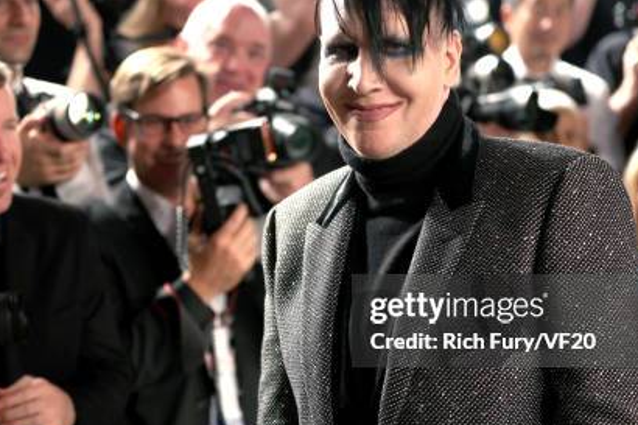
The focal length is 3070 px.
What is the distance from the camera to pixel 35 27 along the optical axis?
6.30 meters

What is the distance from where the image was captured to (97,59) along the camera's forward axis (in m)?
7.41

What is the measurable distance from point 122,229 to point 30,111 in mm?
298

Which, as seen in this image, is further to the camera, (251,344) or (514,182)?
(251,344)

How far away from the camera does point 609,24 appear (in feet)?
33.1

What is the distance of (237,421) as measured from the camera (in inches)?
244

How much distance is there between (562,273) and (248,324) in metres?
2.88

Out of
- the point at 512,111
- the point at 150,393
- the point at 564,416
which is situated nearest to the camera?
the point at 564,416

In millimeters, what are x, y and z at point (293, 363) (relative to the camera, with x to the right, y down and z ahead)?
(-33, 192, 3902)

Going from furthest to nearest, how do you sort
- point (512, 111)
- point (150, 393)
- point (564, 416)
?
point (512, 111), point (150, 393), point (564, 416)

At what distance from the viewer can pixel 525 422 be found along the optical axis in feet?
11.6

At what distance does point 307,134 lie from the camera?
234 inches

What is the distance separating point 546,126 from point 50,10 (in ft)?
4.06

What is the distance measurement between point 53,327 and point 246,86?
2.04 metres

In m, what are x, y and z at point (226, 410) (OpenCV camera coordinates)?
(-0.19, 0.40, 6.19)

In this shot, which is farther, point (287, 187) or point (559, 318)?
point (287, 187)

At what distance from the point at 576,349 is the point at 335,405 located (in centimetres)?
40

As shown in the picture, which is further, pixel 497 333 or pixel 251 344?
pixel 251 344

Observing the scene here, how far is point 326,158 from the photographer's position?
7423 millimetres

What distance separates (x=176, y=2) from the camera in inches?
299

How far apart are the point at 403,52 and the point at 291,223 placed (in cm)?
50

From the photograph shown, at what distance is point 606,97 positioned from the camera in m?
8.96

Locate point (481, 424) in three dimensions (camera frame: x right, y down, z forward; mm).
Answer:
(188, 244, 3545)
